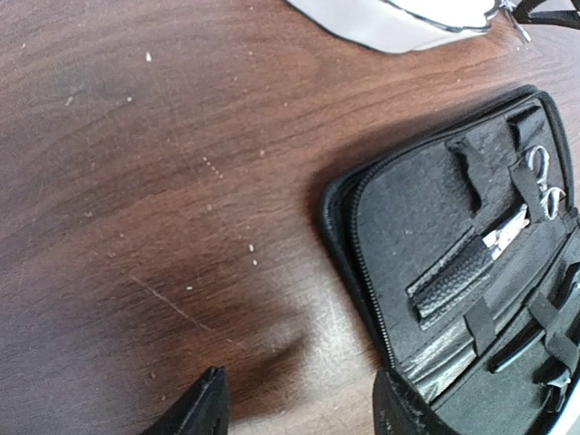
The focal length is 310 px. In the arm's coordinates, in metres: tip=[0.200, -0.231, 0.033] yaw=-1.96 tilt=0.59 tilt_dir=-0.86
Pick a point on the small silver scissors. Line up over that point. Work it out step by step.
Small silver scissors: at (550, 195)
Going straight down, the gripper lands at: (282, 360)
Gap right in the image ≈ 0.192 m
Gap up in the image ≈ 0.083 m
Image right, in the arm's axes = (cos(yaw), sin(yaw)) = (cos(-1.96), sin(-1.96)) = (-0.379, -0.925)
Image up, in the arm's axes = (-sin(yaw), cos(yaw)) = (0.925, -0.379)
Move = gap right · image right + gap up · image up = 0.192 · (-0.379, -0.925) + 0.083 · (0.925, -0.379) = (0.004, -0.209) m
New position = tip + move = (0.200, -0.231) + (0.004, -0.209) = (0.204, -0.440) m
Length of the move = √(0.004² + (-0.209)²) = 0.209 m
Already lined up (within 0.02 m)? 0.209 ≥ 0.02, so no
